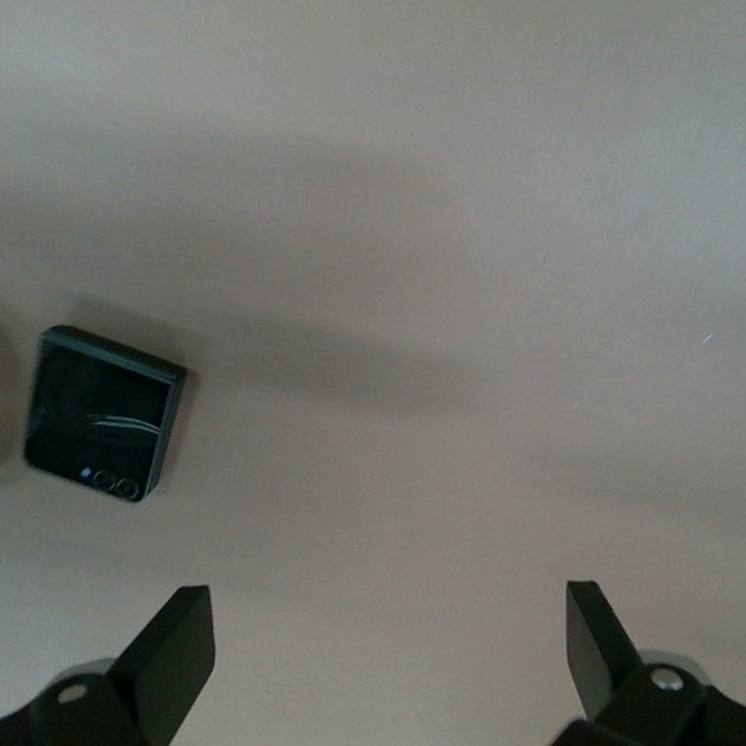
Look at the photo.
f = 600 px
Operator: Dragging the phone to the right in the image: toward the centre or away from the centre?
Robot: toward the centre
Operator: Sorting detections by x descending, would the phone come after or before an object sitting exactly at the image centre?
Robot: after
